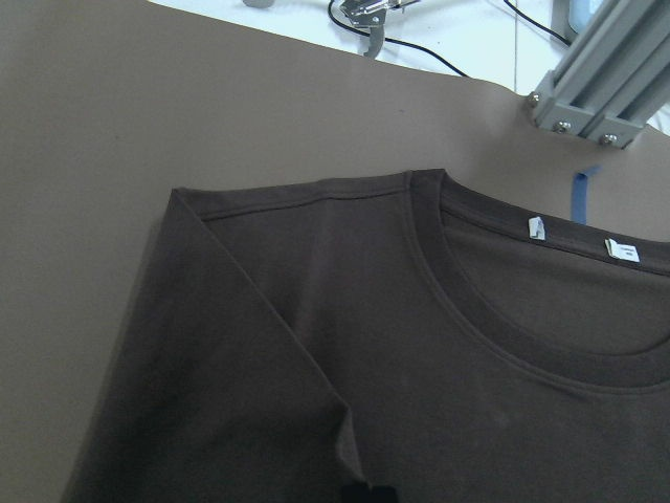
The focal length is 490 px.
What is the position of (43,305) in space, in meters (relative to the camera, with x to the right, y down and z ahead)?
(-0.137, 0.024, 0.228)

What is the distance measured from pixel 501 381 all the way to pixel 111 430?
0.183 meters

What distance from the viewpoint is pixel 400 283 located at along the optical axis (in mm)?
262

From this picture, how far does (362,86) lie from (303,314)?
16.6 centimetres

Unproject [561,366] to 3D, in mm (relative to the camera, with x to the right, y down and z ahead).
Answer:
(118, 58, 253)

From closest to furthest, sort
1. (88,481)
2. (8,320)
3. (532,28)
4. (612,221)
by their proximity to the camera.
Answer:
(88,481) → (8,320) → (612,221) → (532,28)

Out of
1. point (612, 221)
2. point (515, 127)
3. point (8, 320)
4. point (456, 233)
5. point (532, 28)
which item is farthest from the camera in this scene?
point (532, 28)

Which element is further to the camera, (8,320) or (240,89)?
(240,89)

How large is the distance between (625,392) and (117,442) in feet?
0.811

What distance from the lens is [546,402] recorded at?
0.243 meters

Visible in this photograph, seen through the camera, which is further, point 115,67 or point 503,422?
point 115,67

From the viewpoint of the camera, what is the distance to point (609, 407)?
0.247 m

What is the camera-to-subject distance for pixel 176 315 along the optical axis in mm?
234

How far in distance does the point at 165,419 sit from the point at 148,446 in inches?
0.50

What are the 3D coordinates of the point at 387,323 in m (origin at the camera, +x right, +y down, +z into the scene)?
(0.027, 0.035, 0.250)

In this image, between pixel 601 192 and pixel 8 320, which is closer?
pixel 8 320

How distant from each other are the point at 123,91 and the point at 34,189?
0.080m

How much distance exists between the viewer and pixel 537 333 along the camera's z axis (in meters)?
0.260

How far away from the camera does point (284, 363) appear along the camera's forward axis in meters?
0.226

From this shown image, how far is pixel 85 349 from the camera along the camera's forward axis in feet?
0.729

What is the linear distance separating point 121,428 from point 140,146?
15.4cm

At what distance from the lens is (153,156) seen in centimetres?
27.6

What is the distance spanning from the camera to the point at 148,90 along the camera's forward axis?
0.296m
